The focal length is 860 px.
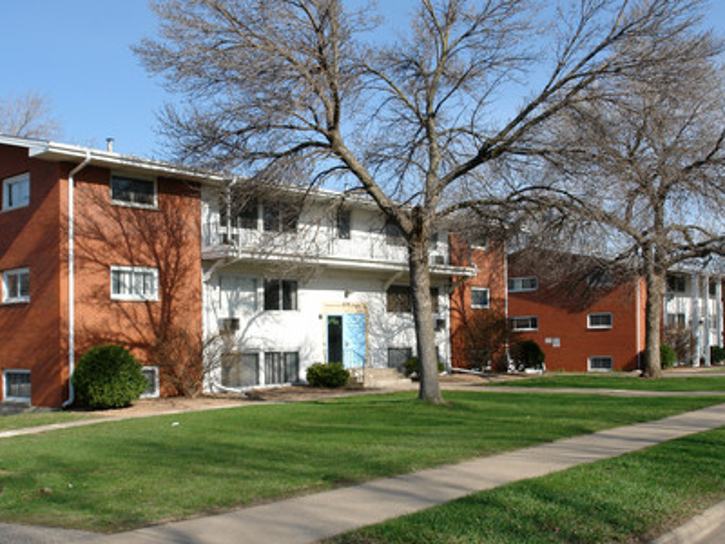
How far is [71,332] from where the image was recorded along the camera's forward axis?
22697mm

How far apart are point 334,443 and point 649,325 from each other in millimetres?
23689

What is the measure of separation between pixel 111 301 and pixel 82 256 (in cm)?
158

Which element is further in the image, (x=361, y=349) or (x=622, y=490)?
(x=361, y=349)

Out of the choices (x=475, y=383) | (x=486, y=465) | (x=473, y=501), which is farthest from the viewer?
(x=475, y=383)

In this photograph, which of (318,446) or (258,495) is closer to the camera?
(258,495)

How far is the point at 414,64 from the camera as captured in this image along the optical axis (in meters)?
18.9

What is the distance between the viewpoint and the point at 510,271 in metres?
47.6

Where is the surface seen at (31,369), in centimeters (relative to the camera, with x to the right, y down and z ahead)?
(-907, 266, 2334)

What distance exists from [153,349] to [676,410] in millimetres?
14153

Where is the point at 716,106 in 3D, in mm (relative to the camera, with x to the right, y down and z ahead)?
(10772, -5039, 26520)

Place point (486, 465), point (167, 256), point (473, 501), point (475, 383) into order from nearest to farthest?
1. point (473, 501)
2. point (486, 465)
3. point (167, 256)
4. point (475, 383)

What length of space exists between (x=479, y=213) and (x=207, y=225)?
9768 mm

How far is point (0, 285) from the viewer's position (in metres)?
24.7

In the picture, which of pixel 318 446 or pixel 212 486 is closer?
pixel 212 486

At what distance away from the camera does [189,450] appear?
1242 centimetres

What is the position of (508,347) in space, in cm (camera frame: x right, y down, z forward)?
(639, 330, 3781)

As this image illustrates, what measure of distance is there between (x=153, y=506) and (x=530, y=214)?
1328 cm

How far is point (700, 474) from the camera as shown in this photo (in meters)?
10.1

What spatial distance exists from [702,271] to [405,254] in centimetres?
2069

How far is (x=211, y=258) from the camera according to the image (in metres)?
25.9

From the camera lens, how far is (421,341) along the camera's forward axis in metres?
19.7

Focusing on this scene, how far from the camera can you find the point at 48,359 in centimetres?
2285
